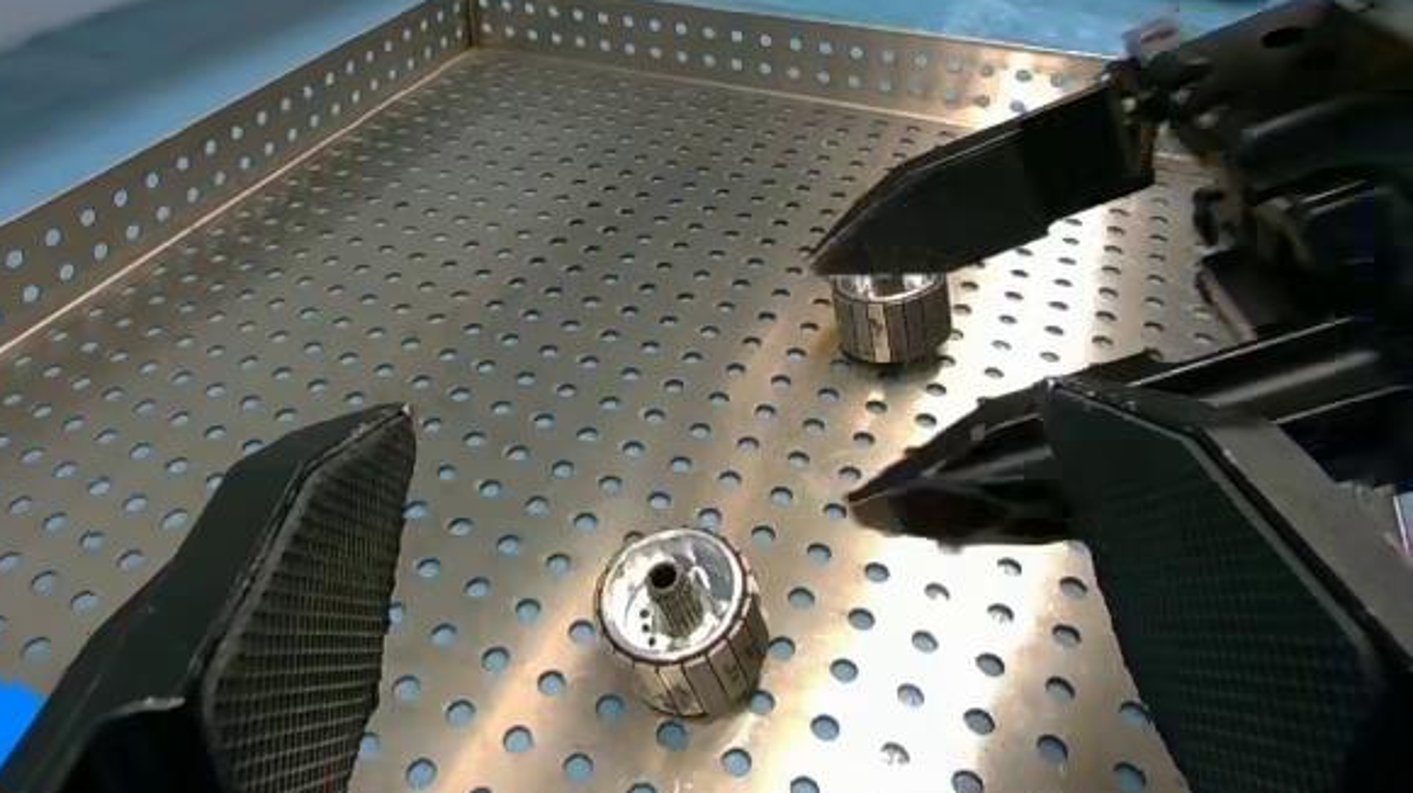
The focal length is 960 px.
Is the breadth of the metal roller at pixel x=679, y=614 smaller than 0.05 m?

yes

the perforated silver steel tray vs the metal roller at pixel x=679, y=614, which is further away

the perforated silver steel tray

